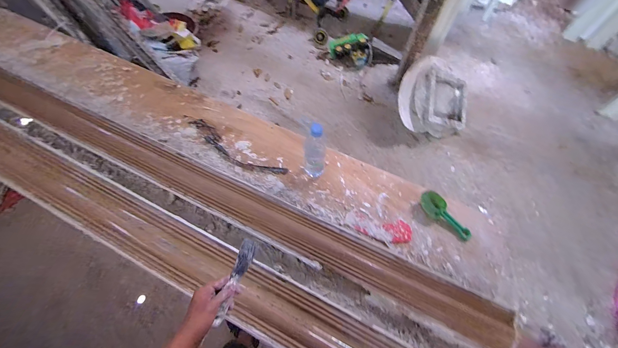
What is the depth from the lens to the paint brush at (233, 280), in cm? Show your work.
Edges: (252, 239), (217, 327)
Physical size across the view ≈ 19.5 cm
Size in the image = √((252 - 217)² + (327 - 239)²) = 95 px
Focal length ≈ 270 px
Depth = focal length · physical size / size in the image = 270 · 19.5 / 95 = 55.4 cm
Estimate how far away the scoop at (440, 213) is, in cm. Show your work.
Edges: (424, 191), (466, 241)
Physical size across the view ≈ 19.7 cm
Size in the image = √((466 - 424)² + (241 - 191)²) = 65 px
Depth = focal length · physical size / size in the image = 270 · 19.7 / 65 = 81.8 cm
